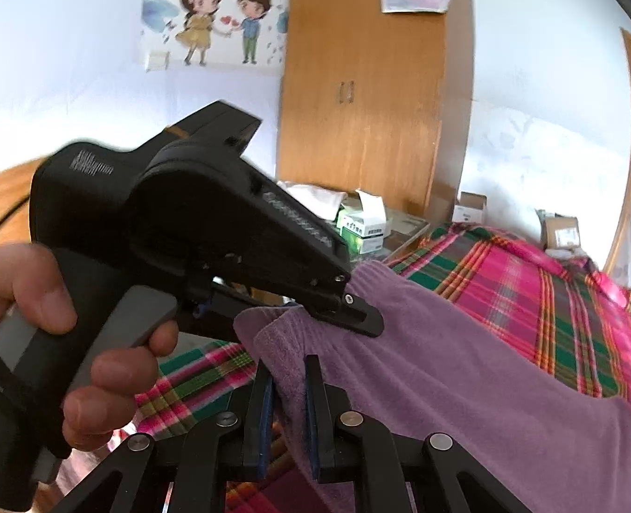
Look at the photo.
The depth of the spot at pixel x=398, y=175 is 106 cm.
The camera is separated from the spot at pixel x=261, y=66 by 117 cm.
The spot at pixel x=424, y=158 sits 98 cm from the camera.
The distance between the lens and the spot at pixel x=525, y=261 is 45 cm.
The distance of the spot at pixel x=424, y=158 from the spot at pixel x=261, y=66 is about 88 cm.
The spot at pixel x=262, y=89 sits 124 cm from the camera.
